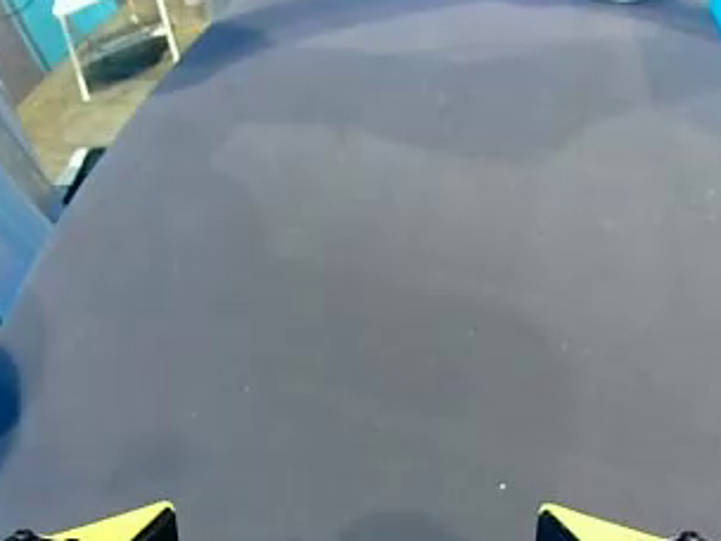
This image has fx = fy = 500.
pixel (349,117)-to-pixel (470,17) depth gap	0.083 m
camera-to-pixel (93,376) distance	0.309 m
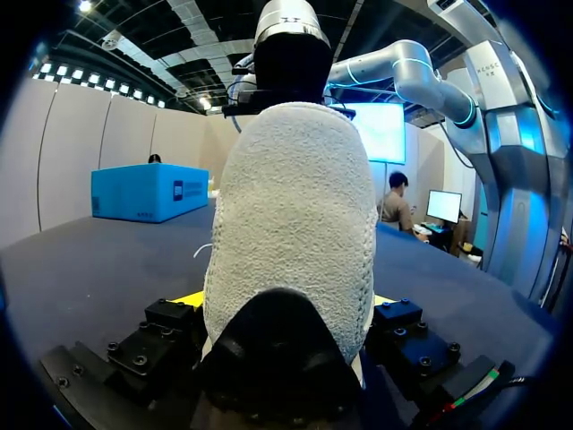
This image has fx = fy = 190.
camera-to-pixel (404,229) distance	1.504 m
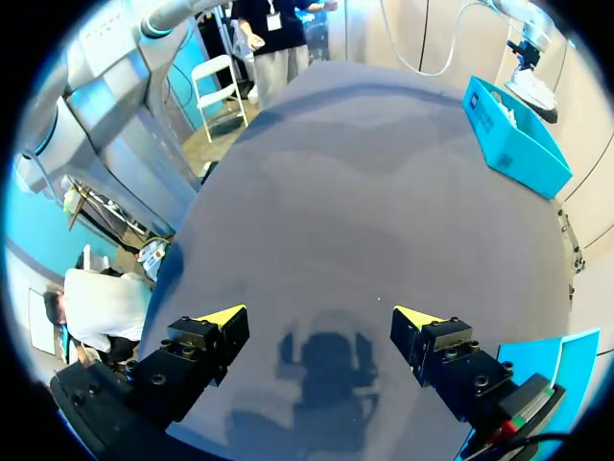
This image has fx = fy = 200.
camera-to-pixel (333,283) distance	0.281 m
